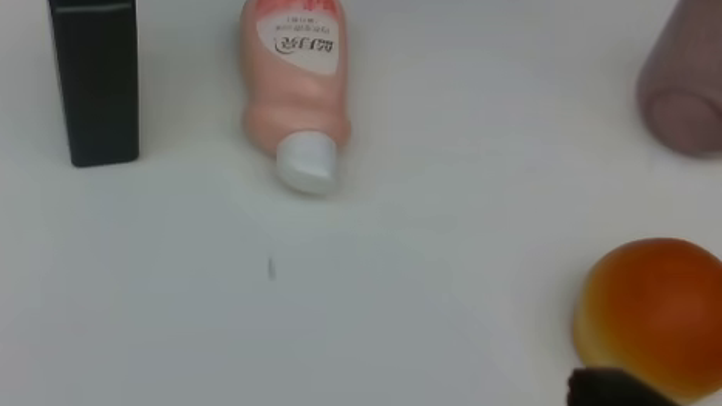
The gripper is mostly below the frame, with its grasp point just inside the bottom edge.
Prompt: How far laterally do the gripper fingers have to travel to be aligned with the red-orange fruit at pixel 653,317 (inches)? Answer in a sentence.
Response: The TCP must translate sideways to align with the red-orange fruit at pixel 653,317, by 6.2 in to the right.

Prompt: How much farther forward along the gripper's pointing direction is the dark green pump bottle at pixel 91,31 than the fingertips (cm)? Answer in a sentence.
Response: For the fingertips to be even with the dark green pump bottle at pixel 91,31, the arm must advance 26.6 cm.

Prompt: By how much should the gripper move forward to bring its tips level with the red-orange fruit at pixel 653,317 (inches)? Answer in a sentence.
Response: The remaining forward travel before the fingers are even with the red-orange fruit at pixel 653,317 is 8.2 in.

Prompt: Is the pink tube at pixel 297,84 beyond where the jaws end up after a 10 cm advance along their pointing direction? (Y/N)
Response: Y

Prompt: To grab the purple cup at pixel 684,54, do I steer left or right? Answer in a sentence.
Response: Compared with the jaws, the purple cup at pixel 684,54 is off to the right.

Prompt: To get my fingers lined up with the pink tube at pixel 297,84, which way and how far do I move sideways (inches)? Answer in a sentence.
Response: The off-center distance of the pink tube at pixel 297,84 from the gripper centerline is 1.1 in to the right.

